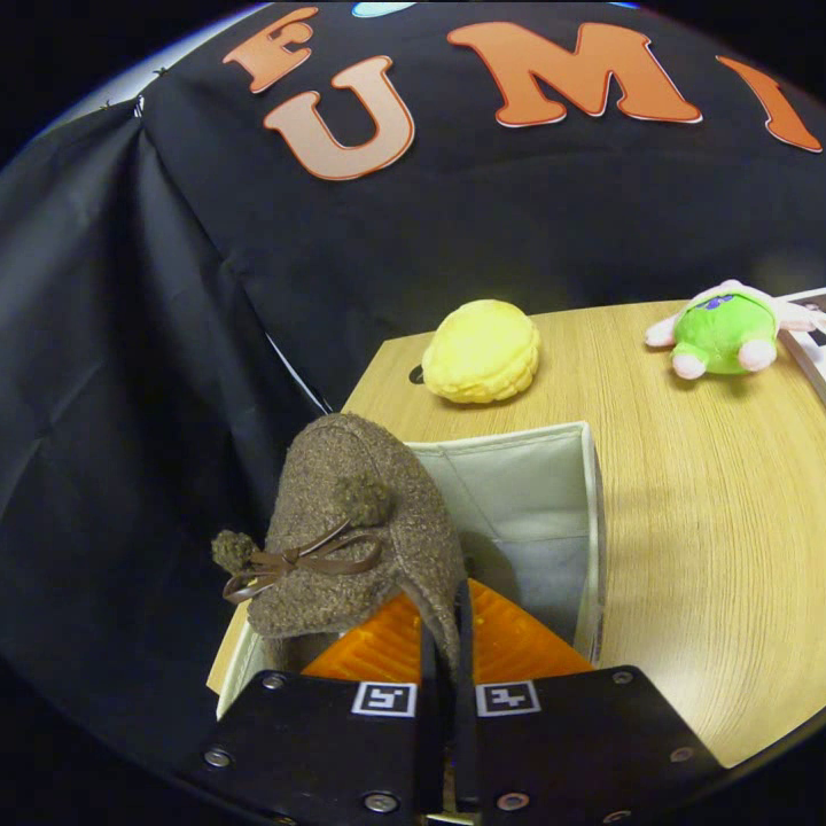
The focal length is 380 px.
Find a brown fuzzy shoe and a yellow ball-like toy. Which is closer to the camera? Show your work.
Brown fuzzy shoe: at (364, 537), depth ~ 12.8 cm
Yellow ball-like toy: at (481, 357), depth ~ 44.2 cm
Comparison: 12.8 < 44.2
Closer: brown fuzzy shoe
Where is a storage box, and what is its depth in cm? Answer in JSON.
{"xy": [516, 480], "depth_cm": 23.7}
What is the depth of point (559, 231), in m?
0.550
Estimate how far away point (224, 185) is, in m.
0.566
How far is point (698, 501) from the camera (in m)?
0.296
